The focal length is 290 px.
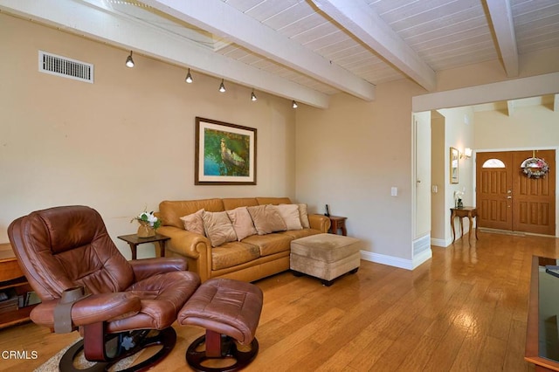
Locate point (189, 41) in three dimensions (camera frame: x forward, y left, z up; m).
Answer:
(3.00, 0.94, 1.51)

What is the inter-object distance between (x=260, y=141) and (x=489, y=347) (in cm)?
377

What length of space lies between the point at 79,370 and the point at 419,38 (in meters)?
3.94

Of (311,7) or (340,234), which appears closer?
(311,7)

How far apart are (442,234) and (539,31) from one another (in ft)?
11.9

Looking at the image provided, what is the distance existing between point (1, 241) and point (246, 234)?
232 cm

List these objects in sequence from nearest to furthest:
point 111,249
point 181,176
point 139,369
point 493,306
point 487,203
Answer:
point 139,369, point 111,249, point 493,306, point 181,176, point 487,203

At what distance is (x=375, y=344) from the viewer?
2164 millimetres

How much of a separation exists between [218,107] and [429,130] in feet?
11.3

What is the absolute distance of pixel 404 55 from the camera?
298cm

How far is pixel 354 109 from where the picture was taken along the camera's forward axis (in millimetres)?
4578

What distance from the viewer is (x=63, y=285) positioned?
1.72 metres

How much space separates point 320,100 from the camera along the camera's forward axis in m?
4.71

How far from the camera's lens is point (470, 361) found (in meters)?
1.95

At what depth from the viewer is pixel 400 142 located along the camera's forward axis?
4.10 m

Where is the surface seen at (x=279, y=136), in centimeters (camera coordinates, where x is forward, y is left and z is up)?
(509, 1, 87)

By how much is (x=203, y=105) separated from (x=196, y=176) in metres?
1.01

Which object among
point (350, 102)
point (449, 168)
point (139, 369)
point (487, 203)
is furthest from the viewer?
point (487, 203)

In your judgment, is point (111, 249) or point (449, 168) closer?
point (111, 249)

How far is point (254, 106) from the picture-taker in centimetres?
468

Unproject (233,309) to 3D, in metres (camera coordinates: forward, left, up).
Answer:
(1.85, 0.30, -0.80)

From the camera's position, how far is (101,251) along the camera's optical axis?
2254 millimetres

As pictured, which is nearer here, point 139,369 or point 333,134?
point 139,369
